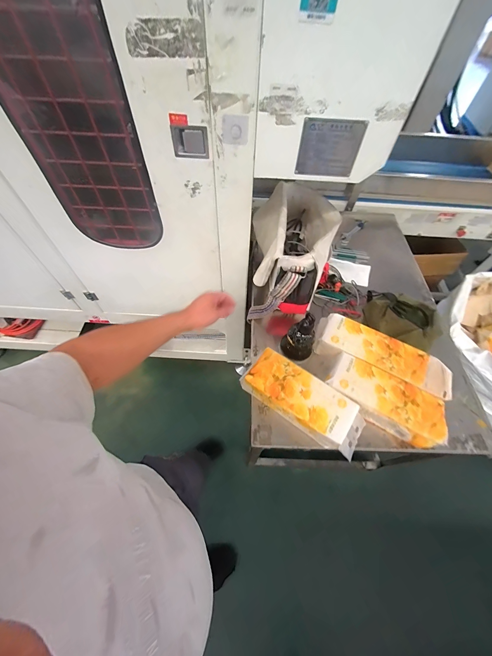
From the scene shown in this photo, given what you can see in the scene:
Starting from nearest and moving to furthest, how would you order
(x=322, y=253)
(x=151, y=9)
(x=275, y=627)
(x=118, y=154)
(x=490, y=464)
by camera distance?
(x=151, y=9) → (x=118, y=154) → (x=322, y=253) → (x=275, y=627) → (x=490, y=464)

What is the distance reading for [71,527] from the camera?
0.715 feet

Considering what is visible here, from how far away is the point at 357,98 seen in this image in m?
0.54

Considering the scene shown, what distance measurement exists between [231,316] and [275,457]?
78.2cm

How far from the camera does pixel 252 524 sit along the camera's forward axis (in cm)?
164.1

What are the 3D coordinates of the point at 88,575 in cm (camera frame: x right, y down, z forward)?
(-12.5, 19.7, 20.7)

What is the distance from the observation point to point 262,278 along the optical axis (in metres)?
0.88

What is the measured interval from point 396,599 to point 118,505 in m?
1.57

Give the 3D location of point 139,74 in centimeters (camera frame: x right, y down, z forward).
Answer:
(-21.3, -50.7, 52.3)

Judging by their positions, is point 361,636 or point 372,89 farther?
point 361,636

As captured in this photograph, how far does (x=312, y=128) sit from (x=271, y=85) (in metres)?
0.12

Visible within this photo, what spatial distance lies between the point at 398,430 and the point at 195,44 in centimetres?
98.8

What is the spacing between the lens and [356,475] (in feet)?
5.34

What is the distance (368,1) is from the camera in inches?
17.11

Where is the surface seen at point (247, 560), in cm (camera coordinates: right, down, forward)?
(0.8, 135.9, 153.1)

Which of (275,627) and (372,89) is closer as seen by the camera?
(372,89)

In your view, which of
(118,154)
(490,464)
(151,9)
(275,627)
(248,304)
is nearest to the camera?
(151,9)

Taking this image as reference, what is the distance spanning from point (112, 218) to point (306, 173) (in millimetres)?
607

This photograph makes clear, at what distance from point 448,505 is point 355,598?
0.88 m

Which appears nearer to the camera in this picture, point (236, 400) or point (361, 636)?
point (361, 636)

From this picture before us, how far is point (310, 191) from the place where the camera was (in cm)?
95.5

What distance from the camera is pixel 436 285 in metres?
2.04

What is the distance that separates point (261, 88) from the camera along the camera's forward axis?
0.53m
